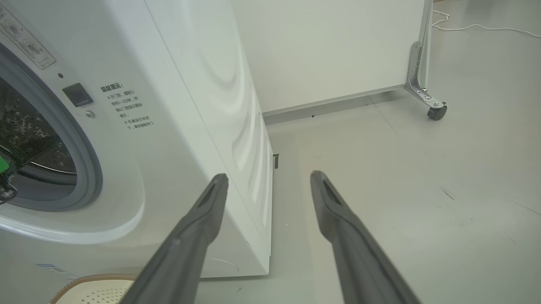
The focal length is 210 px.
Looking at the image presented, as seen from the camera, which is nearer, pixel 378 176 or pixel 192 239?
pixel 192 239

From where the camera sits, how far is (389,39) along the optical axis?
729 millimetres

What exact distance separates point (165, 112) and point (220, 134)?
114mm

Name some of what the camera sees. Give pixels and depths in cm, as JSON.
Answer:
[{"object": "washing machine", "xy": [190, 106], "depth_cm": 23.8}]

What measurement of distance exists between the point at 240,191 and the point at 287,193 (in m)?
0.318

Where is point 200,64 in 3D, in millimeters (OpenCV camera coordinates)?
(-92, -113, 277)

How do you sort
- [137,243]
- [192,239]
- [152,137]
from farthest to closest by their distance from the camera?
[137,243] → [152,137] → [192,239]

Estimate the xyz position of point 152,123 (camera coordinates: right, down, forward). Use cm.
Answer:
(-11.8, -2.6, 20.8)

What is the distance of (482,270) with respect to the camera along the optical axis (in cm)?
39.7

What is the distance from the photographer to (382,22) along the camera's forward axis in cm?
69.2

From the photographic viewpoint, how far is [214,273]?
0.457 metres

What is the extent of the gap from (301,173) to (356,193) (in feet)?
0.598

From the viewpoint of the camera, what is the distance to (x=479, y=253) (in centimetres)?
42.1

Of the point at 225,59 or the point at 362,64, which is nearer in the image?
the point at 225,59

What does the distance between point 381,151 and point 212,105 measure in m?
0.623

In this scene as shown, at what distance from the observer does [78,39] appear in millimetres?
158

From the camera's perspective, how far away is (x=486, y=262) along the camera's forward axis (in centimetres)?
40.4

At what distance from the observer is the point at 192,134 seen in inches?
9.20
